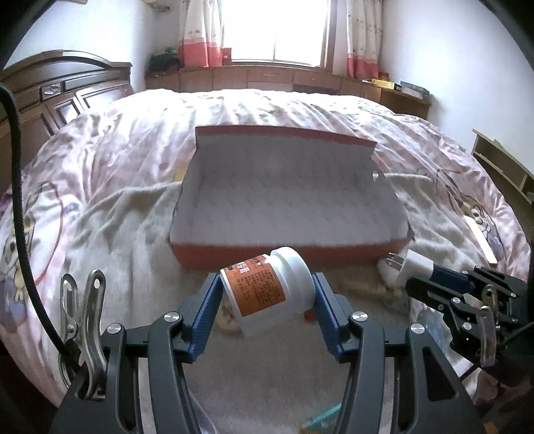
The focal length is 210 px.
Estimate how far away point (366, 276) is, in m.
0.223
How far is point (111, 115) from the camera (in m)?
0.488
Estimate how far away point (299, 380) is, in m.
0.148
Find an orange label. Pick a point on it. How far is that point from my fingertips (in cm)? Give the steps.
Where the fingertips would meet: at (267, 277), depth ~ 13.1 cm
Orange label: at (254, 283), depth ~ 9.5 cm
Ahead = object depth - fingertip depth = 9.5 - 13.1 = -3.6 cm
Right of the fingertips ~ -0.6 cm
Down from the fingertips ~ -0.6 cm
Total distance = sqrt(ahead**2 + right**2 + down**2) = sqrt((-3.6)**2 + (-0.6)**2 + (-0.6)**2) = 3.7 cm
